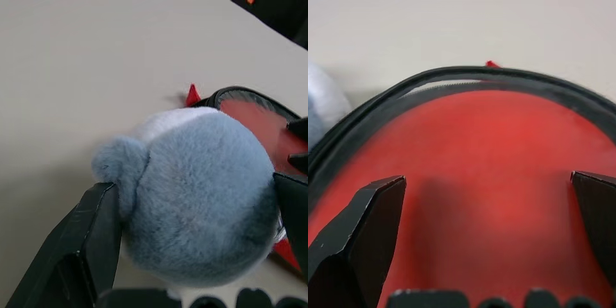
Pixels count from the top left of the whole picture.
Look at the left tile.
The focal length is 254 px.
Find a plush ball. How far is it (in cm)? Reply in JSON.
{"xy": [199, 192], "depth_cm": 8.6}
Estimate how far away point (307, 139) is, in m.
0.212
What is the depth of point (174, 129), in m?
0.095
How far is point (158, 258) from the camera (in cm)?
8.4
